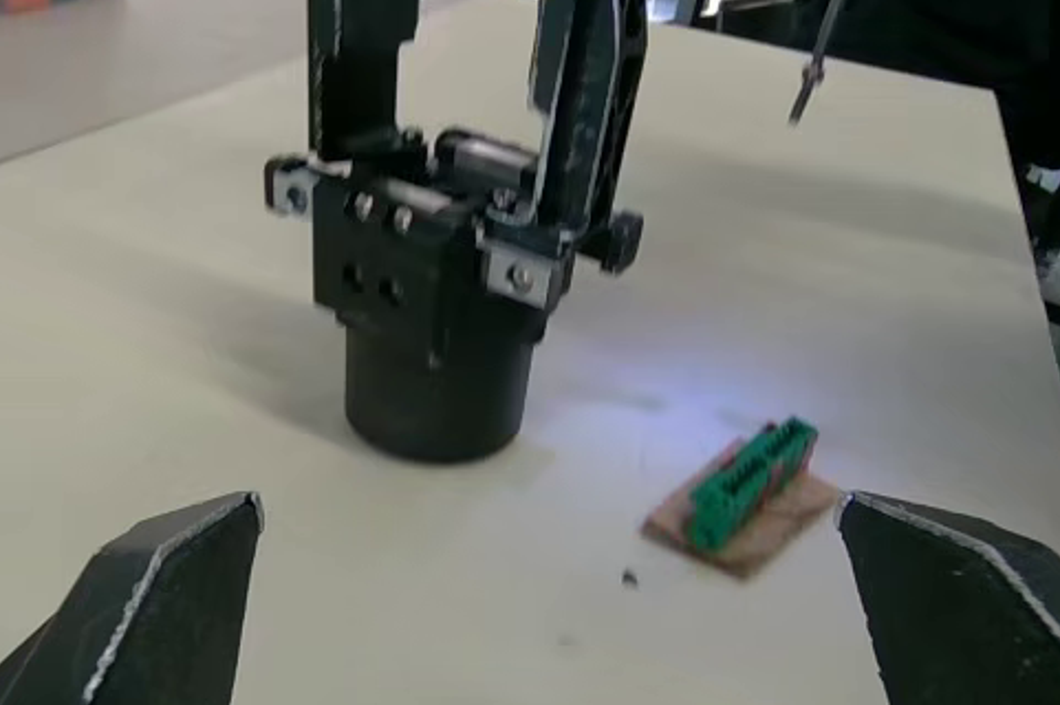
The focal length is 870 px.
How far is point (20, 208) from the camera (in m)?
0.30
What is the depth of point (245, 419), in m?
0.21
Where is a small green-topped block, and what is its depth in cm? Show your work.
Location: (776, 457)
Edges: (729, 461), (766, 499)
Size in pixels = √((766 − 729)² + (499 − 461)²) = 53 px
Physical size ≈ 1.2 cm
Distance = focal length × physical size ÷ size in pixels = 870 × 1.2 ÷ 53 = 19.7 cm
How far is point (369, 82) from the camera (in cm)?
18.6
